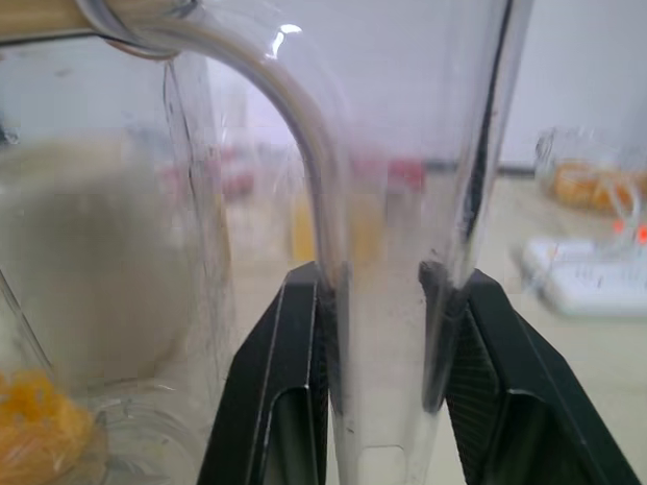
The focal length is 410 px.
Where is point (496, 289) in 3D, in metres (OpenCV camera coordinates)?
(0.029, 0.008, 0.068)

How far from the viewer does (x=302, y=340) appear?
6.5 centimetres

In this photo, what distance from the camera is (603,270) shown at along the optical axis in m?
0.354

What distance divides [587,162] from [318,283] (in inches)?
23.16

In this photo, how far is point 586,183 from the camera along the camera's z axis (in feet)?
1.607

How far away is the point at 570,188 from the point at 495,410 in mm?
526

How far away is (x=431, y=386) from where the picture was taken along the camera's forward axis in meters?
0.071

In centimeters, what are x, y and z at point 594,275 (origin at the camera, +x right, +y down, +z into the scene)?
(22.9, 2.8, 34.7)

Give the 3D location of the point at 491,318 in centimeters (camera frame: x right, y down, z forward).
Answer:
(2.7, 1.2, 6.5)

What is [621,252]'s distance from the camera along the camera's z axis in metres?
0.381

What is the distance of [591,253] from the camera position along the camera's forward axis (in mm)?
375

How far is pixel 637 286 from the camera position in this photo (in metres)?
0.340

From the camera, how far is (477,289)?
0.222 feet

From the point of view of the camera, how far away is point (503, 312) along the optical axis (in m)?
0.065
